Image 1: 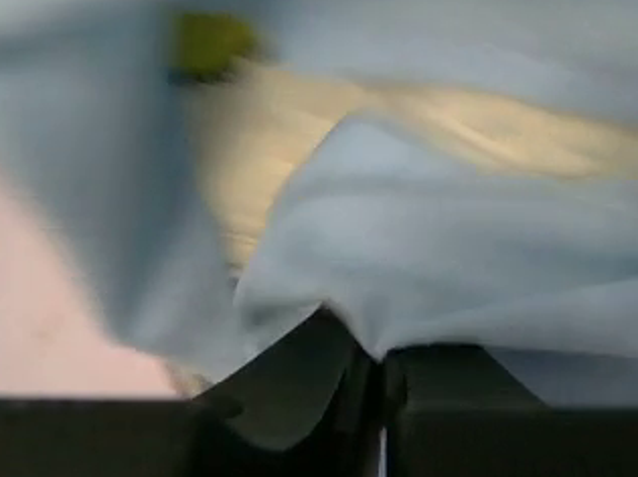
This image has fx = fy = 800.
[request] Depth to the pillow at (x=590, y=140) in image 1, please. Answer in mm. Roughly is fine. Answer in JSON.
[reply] {"estimate_mm": 159}
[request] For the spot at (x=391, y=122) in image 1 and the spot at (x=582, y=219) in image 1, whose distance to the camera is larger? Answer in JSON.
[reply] {"estimate": "spot at (x=391, y=122) in image 1"}
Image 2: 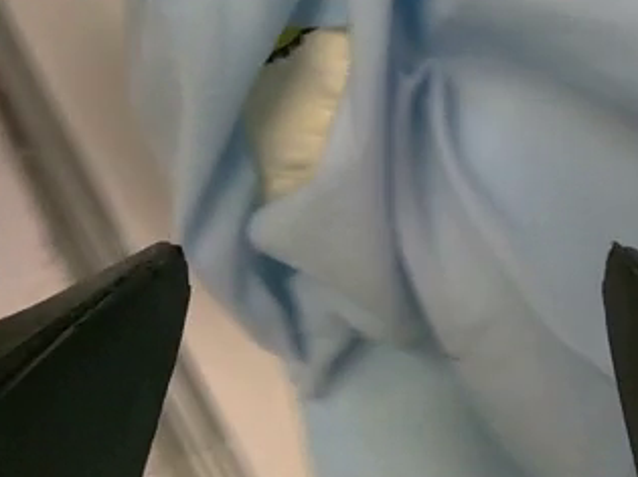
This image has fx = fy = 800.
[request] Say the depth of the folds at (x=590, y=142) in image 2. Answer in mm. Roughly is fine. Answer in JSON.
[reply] {"estimate_mm": 197}
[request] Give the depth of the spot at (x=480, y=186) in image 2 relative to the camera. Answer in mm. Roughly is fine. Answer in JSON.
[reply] {"estimate_mm": 213}
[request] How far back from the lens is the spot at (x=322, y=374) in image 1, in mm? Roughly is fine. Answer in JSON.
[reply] {"estimate_mm": 87}
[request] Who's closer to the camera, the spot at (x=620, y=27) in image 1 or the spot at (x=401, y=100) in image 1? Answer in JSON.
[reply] {"estimate": "spot at (x=620, y=27) in image 1"}
